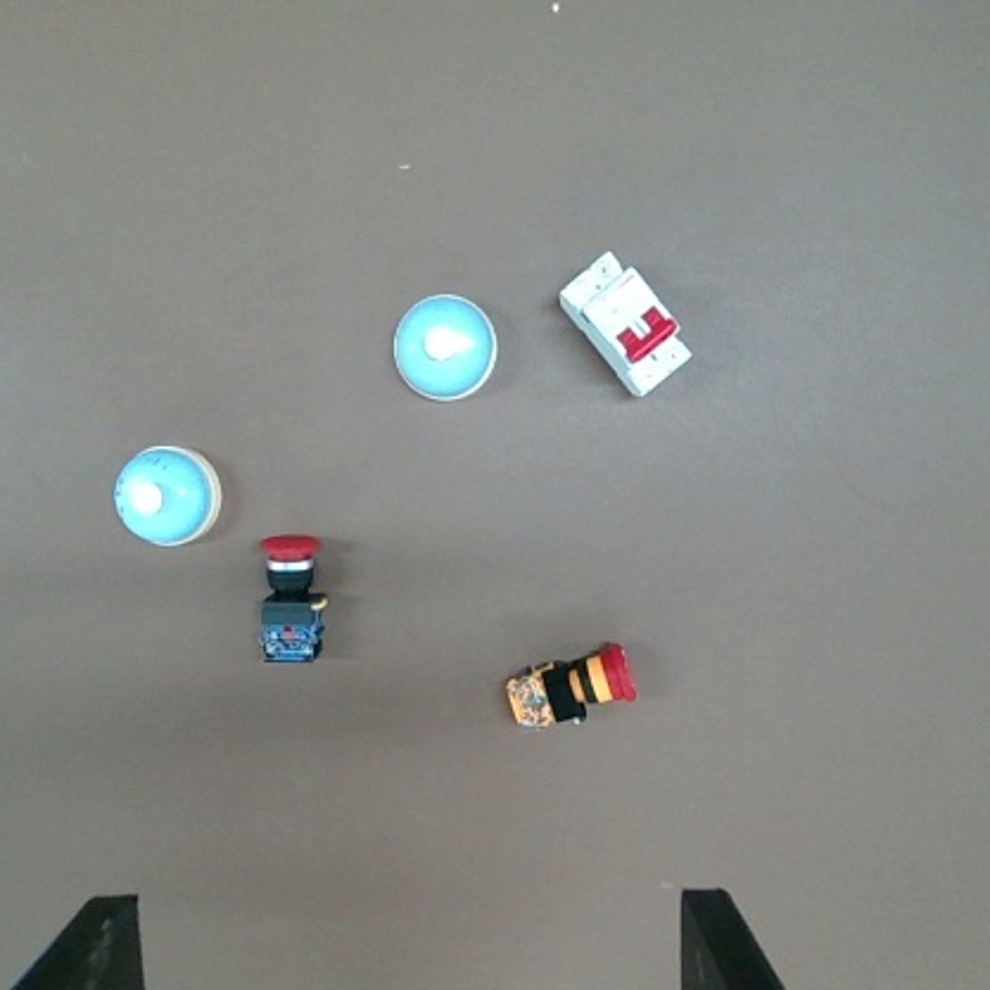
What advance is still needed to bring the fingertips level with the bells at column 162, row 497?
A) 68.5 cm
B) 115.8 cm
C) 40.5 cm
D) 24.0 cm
C) 40.5 cm
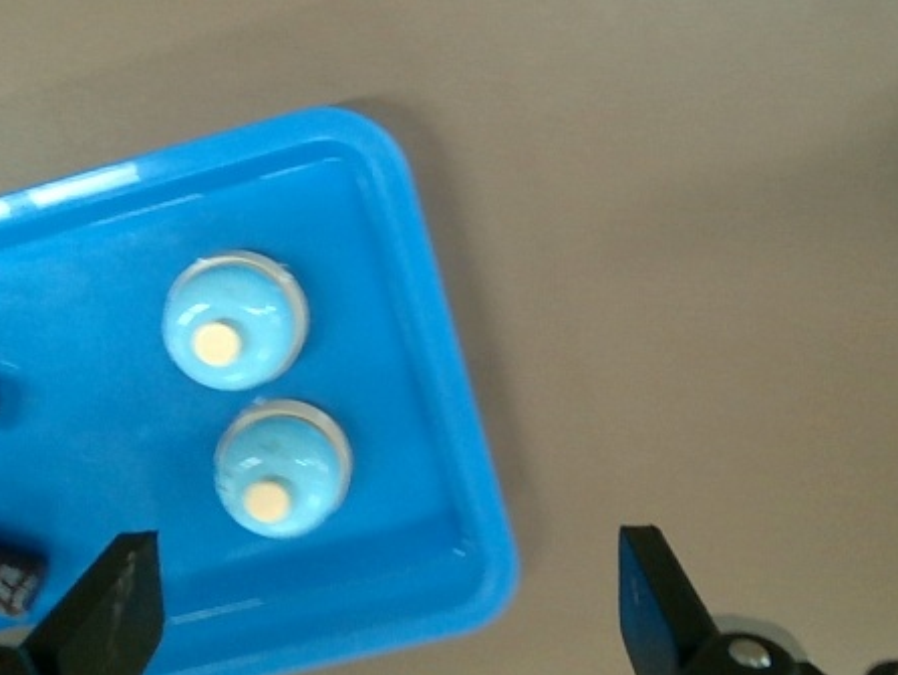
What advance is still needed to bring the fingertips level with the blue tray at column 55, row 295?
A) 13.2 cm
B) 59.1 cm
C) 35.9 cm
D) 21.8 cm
D) 21.8 cm
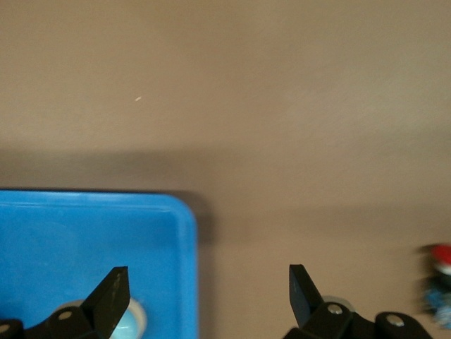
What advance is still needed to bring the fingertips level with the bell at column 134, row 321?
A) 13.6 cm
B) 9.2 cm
A) 13.6 cm
